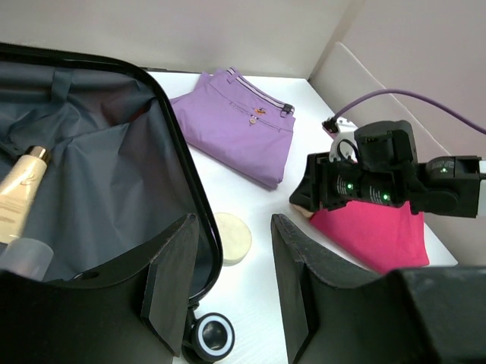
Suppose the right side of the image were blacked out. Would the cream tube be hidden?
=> No
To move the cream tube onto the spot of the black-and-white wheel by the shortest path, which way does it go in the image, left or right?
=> Right
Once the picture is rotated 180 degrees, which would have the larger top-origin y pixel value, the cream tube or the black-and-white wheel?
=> The cream tube
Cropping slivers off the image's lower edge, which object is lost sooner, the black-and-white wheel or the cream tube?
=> The black-and-white wheel
